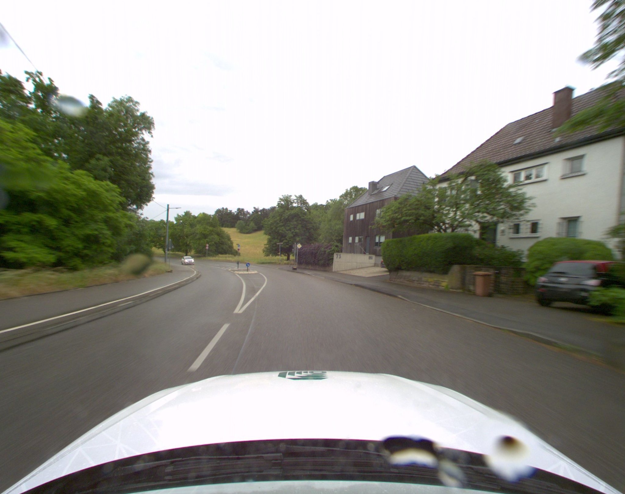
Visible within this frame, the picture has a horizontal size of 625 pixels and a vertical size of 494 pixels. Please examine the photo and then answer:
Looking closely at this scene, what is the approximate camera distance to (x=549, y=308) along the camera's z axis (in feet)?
28.9

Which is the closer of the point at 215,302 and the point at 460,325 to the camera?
the point at 460,325

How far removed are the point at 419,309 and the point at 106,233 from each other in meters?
14.5

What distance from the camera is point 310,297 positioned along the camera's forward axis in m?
12.2

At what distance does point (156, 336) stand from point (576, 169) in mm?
19706

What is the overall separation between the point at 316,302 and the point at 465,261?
7.09 meters

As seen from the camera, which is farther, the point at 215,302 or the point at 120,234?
the point at 120,234

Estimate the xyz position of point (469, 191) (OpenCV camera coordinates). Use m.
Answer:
(9.04, -3.14, 17.77)

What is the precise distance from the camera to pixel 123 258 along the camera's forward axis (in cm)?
2521

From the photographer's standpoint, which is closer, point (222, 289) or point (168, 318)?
point (168, 318)

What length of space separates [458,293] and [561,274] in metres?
3.42

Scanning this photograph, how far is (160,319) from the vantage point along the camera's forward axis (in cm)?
739

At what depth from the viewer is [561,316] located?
24.4 feet

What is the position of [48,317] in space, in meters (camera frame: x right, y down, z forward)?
(-6.00, 1.58, 6.35)

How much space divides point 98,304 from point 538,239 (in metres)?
19.5

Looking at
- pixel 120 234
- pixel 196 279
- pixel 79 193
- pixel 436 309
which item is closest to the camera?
pixel 436 309

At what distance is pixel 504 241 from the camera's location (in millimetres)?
17394

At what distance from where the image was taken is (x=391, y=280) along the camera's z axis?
1898 cm

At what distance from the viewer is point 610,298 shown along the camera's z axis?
6.87 meters

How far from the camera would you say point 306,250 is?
116ft

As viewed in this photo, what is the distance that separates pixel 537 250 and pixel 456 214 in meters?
5.02

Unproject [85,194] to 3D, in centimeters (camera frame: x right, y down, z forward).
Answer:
(-1030, -235, 1297)

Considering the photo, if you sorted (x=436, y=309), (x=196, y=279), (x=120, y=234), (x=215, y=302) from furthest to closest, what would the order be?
1. (x=196, y=279)
2. (x=120, y=234)
3. (x=215, y=302)
4. (x=436, y=309)
